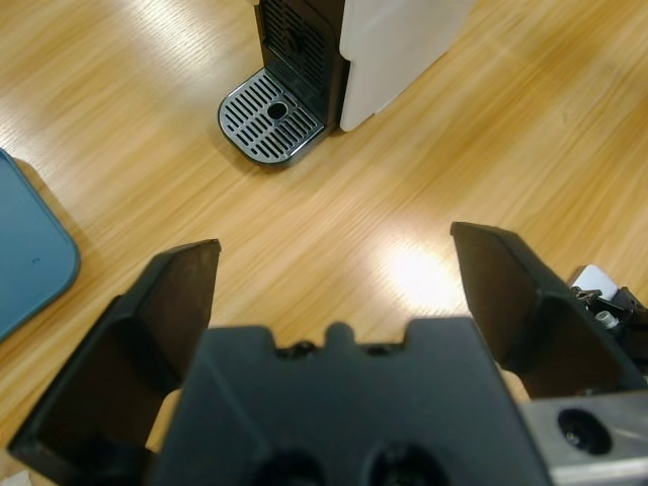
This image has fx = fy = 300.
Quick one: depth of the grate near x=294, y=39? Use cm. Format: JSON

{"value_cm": 22.7}

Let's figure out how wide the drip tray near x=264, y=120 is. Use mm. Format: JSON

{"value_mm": 86}

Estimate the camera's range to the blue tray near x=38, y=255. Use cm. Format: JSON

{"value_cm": 26.1}

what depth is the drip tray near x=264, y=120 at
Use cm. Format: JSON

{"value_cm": 28.3}

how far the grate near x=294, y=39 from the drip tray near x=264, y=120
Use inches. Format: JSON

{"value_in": 2.9}

